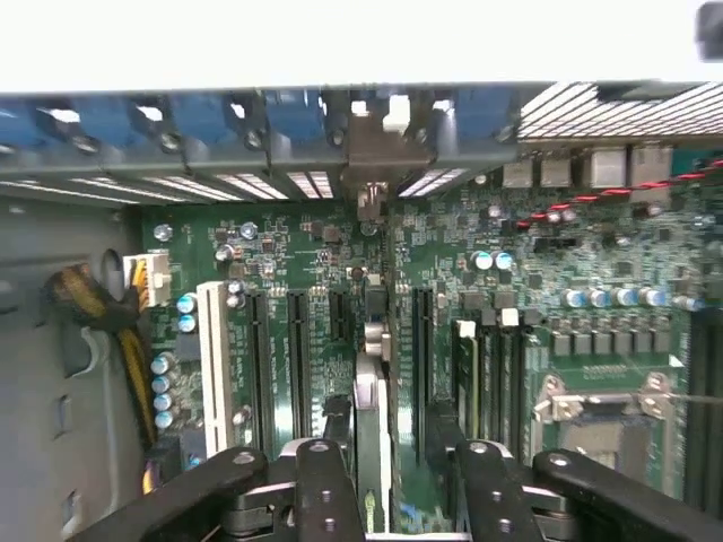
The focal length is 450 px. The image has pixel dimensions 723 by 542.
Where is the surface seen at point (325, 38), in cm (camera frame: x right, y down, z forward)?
(-0.5, -3.6, 6.7)

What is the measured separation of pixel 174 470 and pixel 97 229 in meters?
0.120

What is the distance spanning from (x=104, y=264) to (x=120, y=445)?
0.084m

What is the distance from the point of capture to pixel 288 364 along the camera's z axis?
0.223 metres

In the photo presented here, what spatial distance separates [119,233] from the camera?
20.8 cm

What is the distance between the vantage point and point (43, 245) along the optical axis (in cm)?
15.7

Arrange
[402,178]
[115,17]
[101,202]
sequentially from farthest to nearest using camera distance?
[101,202], [402,178], [115,17]

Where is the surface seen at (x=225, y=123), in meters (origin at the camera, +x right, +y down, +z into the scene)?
(-0.030, -0.033, 0.097)

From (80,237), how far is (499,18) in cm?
17.6

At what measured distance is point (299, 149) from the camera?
10.8 centimetres

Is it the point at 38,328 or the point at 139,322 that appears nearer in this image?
the point at 38,328

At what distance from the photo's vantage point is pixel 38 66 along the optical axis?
6.6 centimetres

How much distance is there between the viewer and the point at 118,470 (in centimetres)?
20.1

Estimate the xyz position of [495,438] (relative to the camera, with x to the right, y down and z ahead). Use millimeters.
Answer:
(69, 84, 228)

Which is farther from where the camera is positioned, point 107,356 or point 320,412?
point 320,412

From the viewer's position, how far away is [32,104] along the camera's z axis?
9.4 centimetres

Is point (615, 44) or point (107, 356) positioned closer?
point (615, 44)

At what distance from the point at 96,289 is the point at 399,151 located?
118mm

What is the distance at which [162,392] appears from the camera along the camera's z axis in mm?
217

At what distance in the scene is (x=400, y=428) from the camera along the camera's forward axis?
0.744 ft

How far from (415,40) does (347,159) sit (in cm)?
4.5

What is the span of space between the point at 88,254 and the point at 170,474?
0.362 ft

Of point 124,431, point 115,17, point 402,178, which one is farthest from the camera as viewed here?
point 124,431
